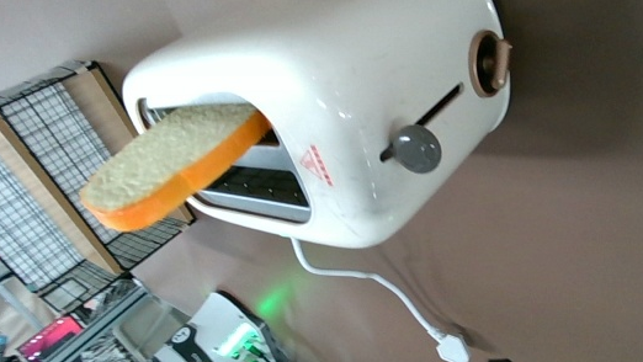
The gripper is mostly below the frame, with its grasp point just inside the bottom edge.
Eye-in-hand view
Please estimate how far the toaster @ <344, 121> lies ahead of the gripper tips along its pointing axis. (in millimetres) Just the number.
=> 69
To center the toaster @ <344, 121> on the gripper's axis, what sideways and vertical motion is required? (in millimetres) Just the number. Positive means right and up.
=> (-9, +79)
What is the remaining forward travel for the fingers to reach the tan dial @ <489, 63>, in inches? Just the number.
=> 5.7
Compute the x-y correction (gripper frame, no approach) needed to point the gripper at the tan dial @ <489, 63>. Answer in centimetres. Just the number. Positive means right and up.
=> (+7.1, +11.5)
